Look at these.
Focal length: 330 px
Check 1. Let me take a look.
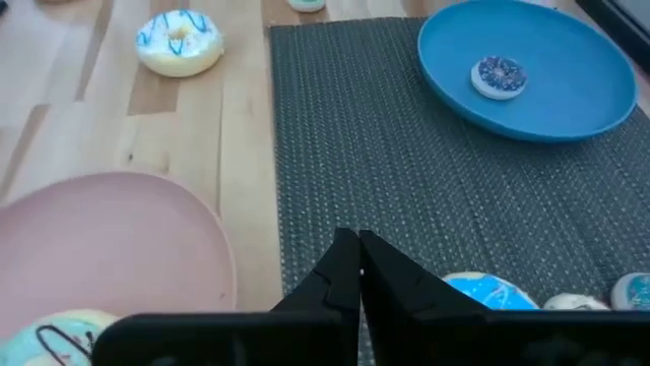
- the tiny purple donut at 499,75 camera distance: 31.8 cm
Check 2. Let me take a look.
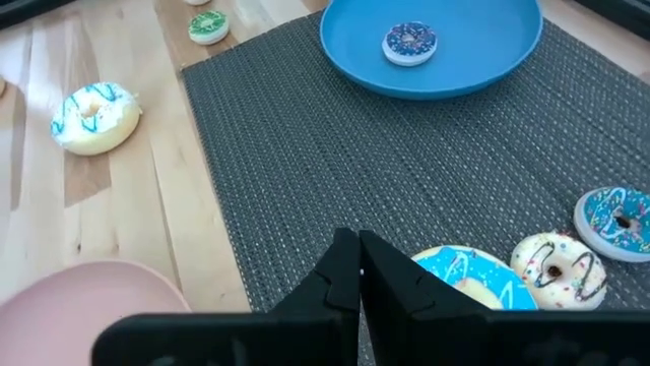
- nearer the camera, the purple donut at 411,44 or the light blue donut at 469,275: the light blue donut
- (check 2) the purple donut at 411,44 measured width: 5.0 cm
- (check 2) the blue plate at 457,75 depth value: 30.0 cm
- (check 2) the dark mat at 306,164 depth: 28.4 cm
